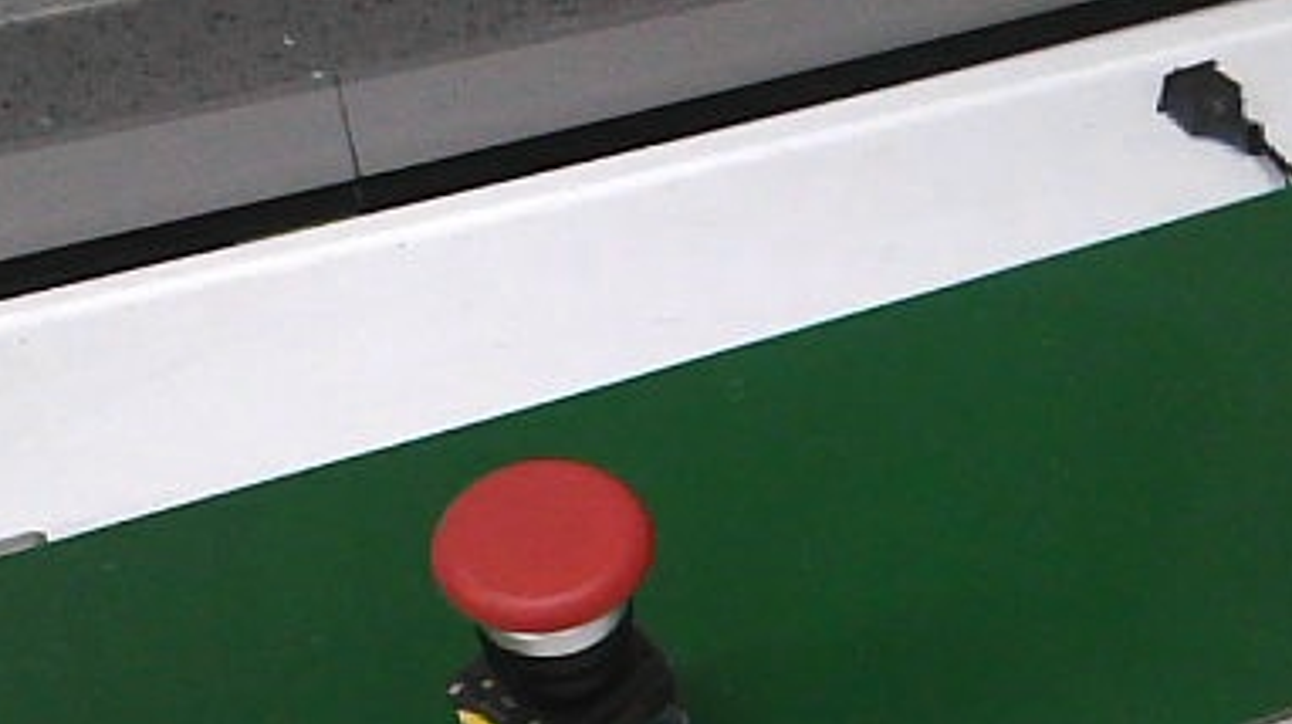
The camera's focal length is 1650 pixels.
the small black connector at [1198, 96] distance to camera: 57.1cm
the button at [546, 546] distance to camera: 28.2cm
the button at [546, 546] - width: 3.8cm
